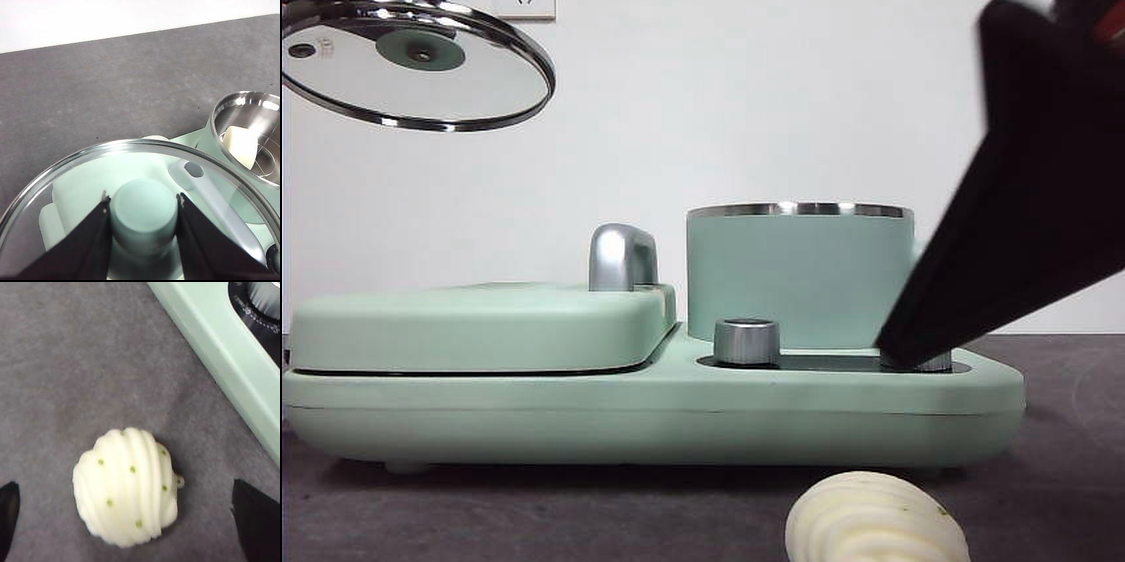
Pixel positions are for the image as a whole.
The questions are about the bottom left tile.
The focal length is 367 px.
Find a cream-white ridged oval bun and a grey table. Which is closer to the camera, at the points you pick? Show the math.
Cream-white ridged oval bun: at (127, 487), depth: about 16.3 cm
Grey table: at (22, 357), depth: about 22.9 cm
Comparison: 16.3 < 22.9
Answer: cream-white ridged oval bun
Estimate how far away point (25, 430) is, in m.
0.213
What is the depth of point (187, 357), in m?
0.226
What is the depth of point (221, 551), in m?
0.189
